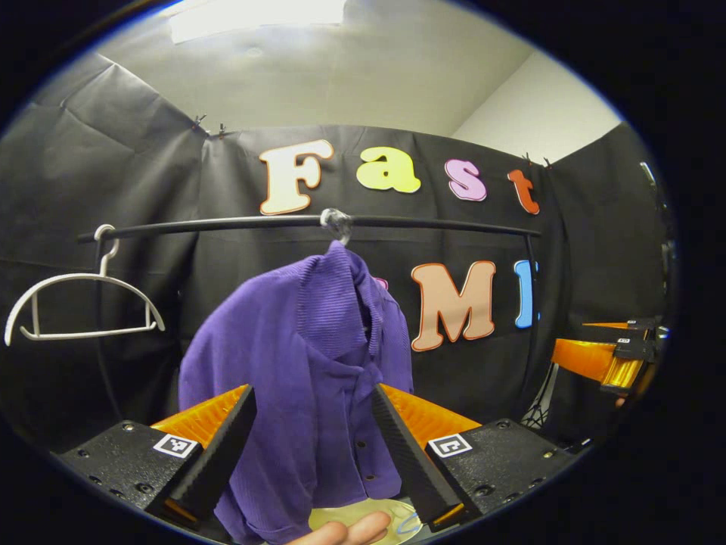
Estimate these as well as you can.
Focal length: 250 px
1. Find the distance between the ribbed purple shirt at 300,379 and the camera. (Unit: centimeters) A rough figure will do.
Depth: 19 cm.
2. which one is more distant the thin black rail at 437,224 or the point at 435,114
I'd go with the point at 435,114.
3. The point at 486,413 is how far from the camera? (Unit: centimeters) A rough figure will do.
58 cm from the camera.
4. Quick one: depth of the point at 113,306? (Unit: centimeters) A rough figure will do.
That's 29 cm.
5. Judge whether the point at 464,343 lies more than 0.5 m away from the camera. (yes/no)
Yes
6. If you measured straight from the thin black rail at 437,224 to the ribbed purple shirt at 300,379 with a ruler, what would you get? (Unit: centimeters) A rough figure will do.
Straight line: 31 cm.
